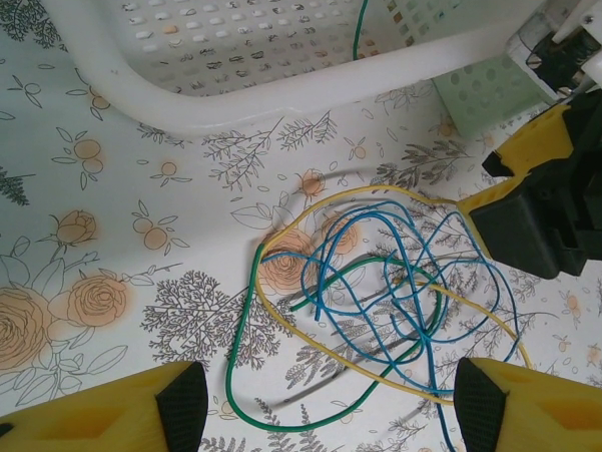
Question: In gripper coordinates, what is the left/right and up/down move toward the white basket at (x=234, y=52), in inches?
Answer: Left 2.4 in, up 2.7 in.

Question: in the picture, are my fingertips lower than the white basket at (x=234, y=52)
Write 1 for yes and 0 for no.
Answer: 1.

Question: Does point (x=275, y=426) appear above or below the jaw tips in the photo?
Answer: Below.

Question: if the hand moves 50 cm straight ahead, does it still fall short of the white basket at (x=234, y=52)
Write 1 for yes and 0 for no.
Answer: 0

